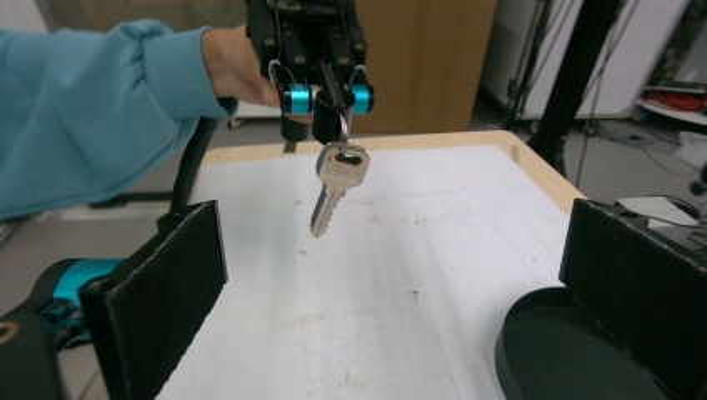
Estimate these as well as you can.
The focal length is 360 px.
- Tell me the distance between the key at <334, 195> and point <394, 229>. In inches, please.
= 11.4
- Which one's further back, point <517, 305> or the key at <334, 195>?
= point <517, 305>
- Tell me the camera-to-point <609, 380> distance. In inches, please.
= 12.1
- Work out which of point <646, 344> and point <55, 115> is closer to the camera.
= point <646, 344>
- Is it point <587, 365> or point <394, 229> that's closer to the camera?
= point <587, 365>
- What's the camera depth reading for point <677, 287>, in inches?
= 2.5
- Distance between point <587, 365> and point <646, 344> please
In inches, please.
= 12.4
